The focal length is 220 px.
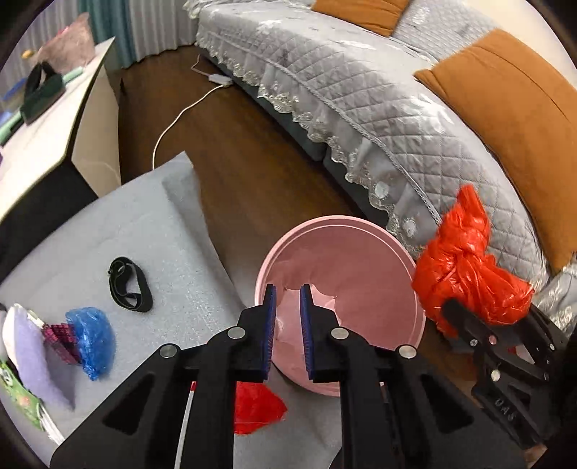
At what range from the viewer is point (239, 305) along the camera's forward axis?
0.25m

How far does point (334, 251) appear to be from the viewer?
38.9 centimetres

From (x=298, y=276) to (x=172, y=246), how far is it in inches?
10.83

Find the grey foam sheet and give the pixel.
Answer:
(144, 224)

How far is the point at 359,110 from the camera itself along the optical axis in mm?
405

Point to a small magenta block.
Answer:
(60, 337)

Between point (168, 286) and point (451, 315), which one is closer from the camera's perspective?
point (451, 315)

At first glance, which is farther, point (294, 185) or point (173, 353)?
point (294, 185)

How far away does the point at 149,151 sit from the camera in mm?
671

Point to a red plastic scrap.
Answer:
[256, 408]

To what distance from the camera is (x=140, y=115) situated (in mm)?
764

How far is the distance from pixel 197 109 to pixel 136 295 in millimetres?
918

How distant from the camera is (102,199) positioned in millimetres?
234

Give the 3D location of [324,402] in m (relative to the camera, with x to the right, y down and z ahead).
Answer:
(0.043, 0.207, 0.215)

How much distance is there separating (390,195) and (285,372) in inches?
16.28

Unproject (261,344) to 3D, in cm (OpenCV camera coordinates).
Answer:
(-1.0, 4.0, 7.3)

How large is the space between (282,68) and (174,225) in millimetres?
569

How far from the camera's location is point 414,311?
288mm

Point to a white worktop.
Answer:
(47,144)

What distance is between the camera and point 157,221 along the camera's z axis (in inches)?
9.44

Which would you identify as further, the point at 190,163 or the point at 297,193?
the point at 297,193
